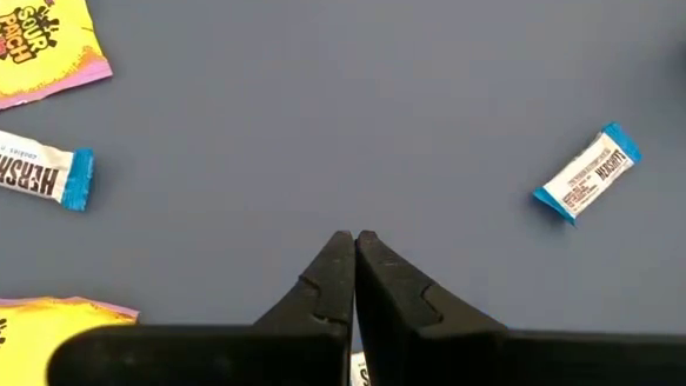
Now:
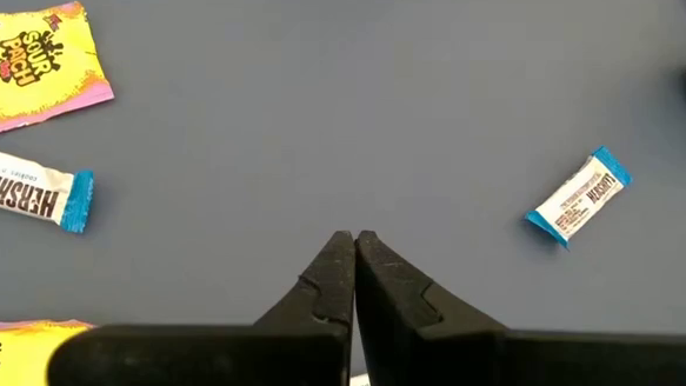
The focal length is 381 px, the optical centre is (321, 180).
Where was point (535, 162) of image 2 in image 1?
[543, 139]
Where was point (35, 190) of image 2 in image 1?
[35, 167]
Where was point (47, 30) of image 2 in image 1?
[42, 5]
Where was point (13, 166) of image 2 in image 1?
[12, 144]
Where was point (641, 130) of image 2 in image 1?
[653, 105]
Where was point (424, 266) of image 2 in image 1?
[428, 244]
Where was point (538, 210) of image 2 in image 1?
[545, 187]
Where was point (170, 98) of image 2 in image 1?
[169, 75]
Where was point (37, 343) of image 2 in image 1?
[41, 319]
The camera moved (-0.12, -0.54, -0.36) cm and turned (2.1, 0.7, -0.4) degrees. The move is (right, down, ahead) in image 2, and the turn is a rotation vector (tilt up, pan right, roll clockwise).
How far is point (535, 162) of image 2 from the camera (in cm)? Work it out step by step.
In image 1: (543, 139)
Lens distortion: small
Corrected for the turn = (543, 139) rotated by (-2.1, -0.7, 0.4) degrees = (536, 155)
Parallax in y = 155 - 162 = -7 px, too small to triangulate
Depth by eye ≈ 27.5 cm
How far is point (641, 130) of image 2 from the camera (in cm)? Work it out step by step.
In image 1: (653, 105)
Lens distortion: small
Corrected for the turn = (653, 105) rotated by (-2.1, -0.7, 0.4) degrees = (643, 122)
Parallax in y = 122 - 130 = -8 px, too small to triangulate
Depth by eye ≈ 30.5 cm
